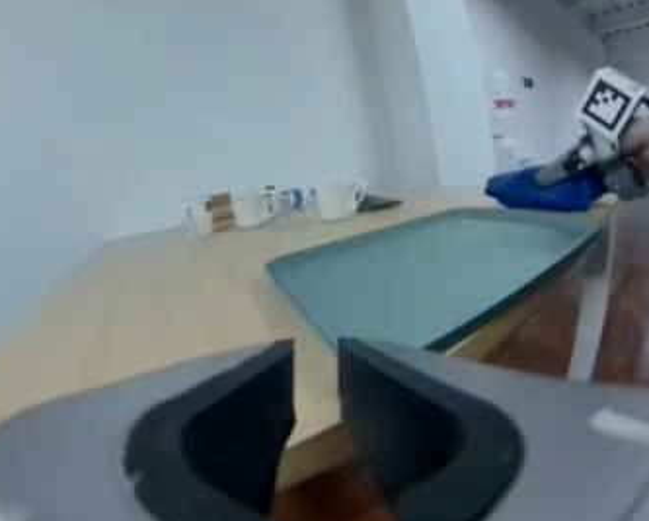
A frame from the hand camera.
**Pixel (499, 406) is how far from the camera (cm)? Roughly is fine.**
Approximately 6 centimeters.

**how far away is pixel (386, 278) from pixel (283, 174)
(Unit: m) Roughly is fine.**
Approximately 0.87 meters.

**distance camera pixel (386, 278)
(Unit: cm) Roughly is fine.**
Approximately 29 centimeters.

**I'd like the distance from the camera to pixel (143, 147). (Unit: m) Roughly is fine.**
Approximately 0.81 meters.

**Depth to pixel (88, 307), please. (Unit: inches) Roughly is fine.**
Approximately 11 inches.

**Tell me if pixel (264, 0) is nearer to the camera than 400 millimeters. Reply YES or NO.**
NO.

